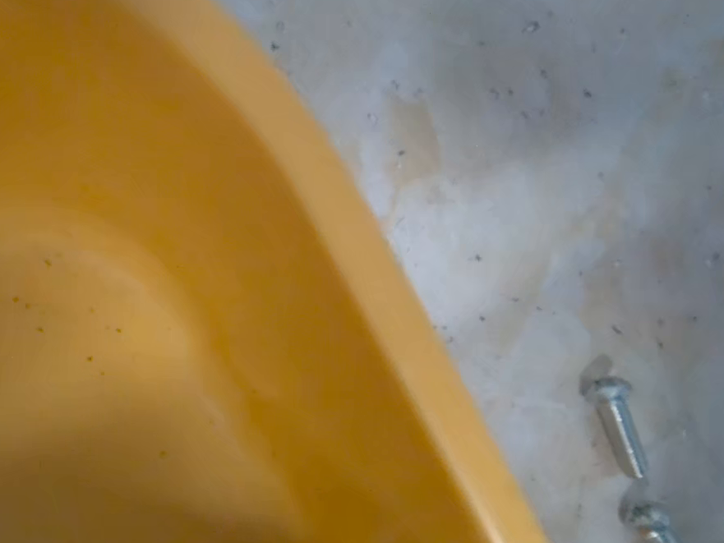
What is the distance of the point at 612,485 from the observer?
132 millimetres

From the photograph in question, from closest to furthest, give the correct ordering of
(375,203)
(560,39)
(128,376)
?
(128,376)
(375,203)
(560,39)

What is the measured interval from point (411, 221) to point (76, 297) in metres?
0.07

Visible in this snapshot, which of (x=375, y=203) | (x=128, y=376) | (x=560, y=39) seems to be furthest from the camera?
(x=560, y=39)

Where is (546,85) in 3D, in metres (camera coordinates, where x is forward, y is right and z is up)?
(0.145, 0.043, 0.040)

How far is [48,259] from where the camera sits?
98 millimetres

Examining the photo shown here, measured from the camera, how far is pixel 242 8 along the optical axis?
0.400 feet

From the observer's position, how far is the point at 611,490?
132 mm

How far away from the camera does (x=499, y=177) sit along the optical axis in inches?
5.35

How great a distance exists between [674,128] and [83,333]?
0.489 ft

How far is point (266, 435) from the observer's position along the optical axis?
0.337 feet

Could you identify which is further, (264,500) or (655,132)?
(655,132)

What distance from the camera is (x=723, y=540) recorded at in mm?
140

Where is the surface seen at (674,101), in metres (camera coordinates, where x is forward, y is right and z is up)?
(0.157, 0.078, 0.039)

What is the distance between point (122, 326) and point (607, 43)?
5.23 inches

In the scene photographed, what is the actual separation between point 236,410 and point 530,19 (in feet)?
0.37

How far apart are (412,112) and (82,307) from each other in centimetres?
8.1

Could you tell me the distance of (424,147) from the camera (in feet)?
0.43

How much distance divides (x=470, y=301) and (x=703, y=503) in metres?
0.08

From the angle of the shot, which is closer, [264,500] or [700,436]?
[264,500]

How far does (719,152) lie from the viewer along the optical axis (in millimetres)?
159

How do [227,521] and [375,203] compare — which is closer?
[227,521]

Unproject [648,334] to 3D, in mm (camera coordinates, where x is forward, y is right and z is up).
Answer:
(143, 69, -15)
